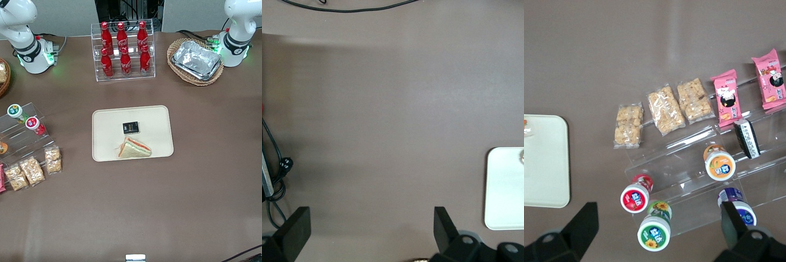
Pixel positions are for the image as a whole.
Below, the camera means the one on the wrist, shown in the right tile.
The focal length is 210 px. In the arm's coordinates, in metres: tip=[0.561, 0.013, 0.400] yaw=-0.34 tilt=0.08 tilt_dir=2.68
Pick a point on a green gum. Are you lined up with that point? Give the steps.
Green gum: at (654, 232)
Where the gripper would land: (684, 133)
Offset right in the image ≈ -0.042 m
Offset up in the image ≈ -0.138 m
Image right, in the arm's axes = (cos(yaw), sin(yaw)) = (cos(-0.34), sin(-0.34)) = (0.943, -0.333)
Image up, in the arm's axes = (-sin(yaw), cos(yaw)) = (0.333, 0.943)
Move = offset right · image right + offset up · image up = -0.042 · (0.943, -0.333) + (-0.138) · (0.333, 0.943) = (-0.086, -0.116) m
Target = tip + move = (0.561, 0.013) + (-0.086, -0.116) = (0.475, -0.103) m
Distance to move = √((-0.086)² + (-0.116)²) = 0.144 m
Lined up (within 0.02 m)? 0.144 ≥ 0.02, so no
